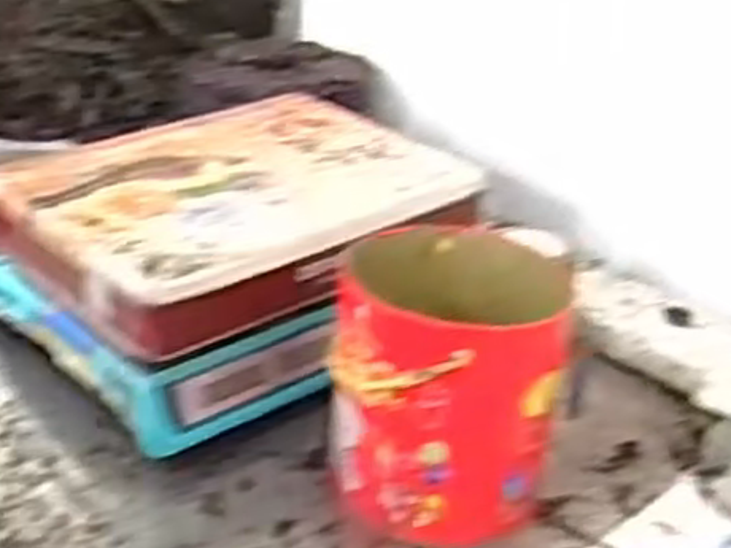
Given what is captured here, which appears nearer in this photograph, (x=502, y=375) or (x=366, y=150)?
(x=502, y=375)

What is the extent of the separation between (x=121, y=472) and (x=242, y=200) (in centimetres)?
24.3

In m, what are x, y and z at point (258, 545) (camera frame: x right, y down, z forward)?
(-0.078, 0.197, 0.821)

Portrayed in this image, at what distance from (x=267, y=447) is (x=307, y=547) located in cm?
13.3

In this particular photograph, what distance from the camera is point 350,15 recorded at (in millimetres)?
1326

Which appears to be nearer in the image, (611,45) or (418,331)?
(418,331)

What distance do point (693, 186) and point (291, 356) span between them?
0.46 m

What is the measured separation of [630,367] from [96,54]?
2.280ft

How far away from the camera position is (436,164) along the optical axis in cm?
102.9

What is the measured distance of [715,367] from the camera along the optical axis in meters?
0.99

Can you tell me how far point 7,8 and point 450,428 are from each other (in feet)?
2.67

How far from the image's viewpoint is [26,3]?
1321 millimetres

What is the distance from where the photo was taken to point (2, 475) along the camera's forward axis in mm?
860

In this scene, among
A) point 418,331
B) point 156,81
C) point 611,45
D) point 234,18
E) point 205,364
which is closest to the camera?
point 418,331

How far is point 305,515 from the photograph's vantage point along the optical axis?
0.85 m

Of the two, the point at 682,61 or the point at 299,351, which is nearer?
the point at 299,351

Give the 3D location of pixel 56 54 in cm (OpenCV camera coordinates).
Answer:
(-34.7, -24.6, 125.8)

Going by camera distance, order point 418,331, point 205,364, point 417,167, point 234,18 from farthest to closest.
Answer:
point 234,18 > point 417,167 > point 205,364 > point 418,331

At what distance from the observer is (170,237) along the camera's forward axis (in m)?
0.87

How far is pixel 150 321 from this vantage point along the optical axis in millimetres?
841

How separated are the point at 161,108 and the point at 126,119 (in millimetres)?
41

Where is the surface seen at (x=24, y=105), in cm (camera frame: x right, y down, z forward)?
(-37.9, -18.7, 124.3)

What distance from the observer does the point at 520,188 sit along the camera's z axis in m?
1.19
